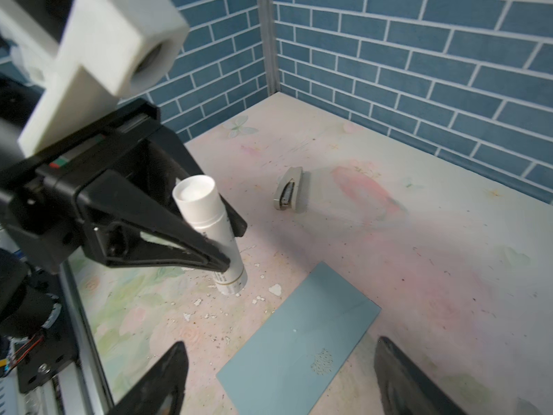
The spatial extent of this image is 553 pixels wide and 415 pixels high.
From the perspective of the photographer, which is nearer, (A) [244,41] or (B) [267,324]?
(B) [267,324]

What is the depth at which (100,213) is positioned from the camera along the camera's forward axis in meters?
0.10

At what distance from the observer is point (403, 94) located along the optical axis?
21.64 inches

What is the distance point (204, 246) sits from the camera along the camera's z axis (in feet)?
0.40

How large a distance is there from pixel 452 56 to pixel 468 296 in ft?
1.33

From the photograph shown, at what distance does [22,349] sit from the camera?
0.34m

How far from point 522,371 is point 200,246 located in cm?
41.4

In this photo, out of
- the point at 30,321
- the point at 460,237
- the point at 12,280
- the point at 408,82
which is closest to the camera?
the point at 12,280

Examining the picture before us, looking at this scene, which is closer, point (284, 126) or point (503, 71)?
point (503, 71)

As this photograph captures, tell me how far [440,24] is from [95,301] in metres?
0.76

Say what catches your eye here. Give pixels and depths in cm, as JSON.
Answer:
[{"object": "glue stick", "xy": [204, 212], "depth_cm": 11.7}, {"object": "envelope", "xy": [314, 323], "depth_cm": 33.4}]

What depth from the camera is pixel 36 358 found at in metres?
0.33

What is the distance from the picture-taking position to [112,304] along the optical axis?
0.39 m

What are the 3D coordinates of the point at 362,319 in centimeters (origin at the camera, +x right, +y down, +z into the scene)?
(12.4, 15.2, 33.2)

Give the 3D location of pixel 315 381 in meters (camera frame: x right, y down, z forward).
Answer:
(0.050, 0.209, 0.290)

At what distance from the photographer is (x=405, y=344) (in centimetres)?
30.8

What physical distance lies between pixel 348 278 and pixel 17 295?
1.575ft

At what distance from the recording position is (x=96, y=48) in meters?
0.07
